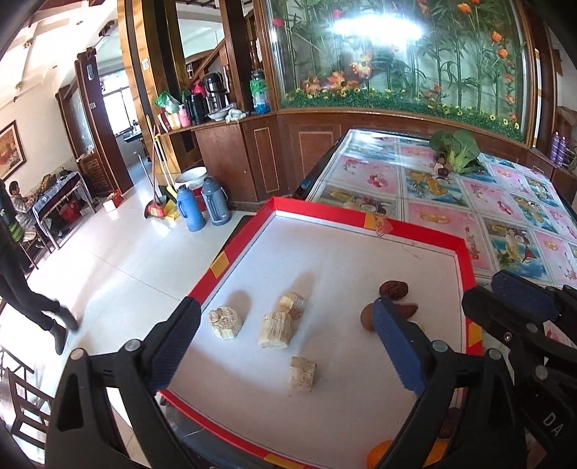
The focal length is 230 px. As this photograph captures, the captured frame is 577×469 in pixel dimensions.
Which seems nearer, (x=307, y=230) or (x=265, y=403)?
(x=265, y=403)

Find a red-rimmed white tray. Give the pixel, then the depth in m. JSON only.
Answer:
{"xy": [229, 252], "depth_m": 0.224}

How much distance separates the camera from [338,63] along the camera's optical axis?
0.989 m

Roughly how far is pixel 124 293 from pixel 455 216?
1668 mm

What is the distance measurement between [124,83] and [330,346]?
18.097 feet

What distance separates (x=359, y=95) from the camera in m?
1.075

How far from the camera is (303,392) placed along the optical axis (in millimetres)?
134

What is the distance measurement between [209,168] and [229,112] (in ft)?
1.522

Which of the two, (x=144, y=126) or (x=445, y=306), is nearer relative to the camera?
(x=445, y=306)

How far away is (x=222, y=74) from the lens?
1.327m

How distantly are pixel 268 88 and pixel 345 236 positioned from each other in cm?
128.7

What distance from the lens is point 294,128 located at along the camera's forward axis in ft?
4.224

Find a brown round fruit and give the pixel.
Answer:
(366, 317)

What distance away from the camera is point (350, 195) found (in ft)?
1.108

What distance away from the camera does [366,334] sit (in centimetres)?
16.6

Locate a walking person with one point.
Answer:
(18, 274)

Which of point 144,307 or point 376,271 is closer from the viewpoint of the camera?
point 376,271

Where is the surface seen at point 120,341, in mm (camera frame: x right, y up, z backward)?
(-938, -596, -886)

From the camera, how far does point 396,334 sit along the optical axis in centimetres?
7.5

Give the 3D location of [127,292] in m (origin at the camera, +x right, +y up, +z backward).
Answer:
(-1.057, -0.380, -1.167)
